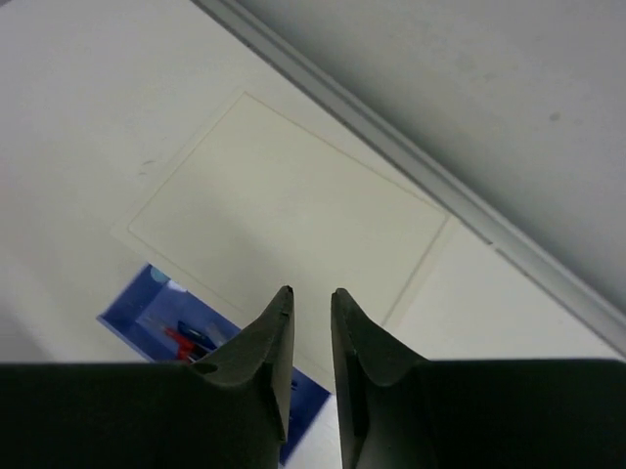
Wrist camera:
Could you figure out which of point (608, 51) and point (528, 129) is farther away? Point (528, 129)
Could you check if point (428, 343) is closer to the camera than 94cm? Yes
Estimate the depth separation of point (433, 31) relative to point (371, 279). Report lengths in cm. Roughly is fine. 9cm
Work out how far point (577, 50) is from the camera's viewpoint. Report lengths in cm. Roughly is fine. 31cm
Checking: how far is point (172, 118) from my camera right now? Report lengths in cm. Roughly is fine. 51cm
